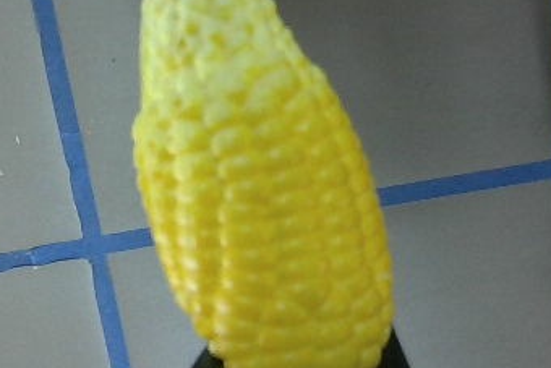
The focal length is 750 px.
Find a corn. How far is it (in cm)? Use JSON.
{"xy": [253, 172], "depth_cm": 13.1}
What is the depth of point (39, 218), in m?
0.38
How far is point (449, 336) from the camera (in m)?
0.39
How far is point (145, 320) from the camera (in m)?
0.39
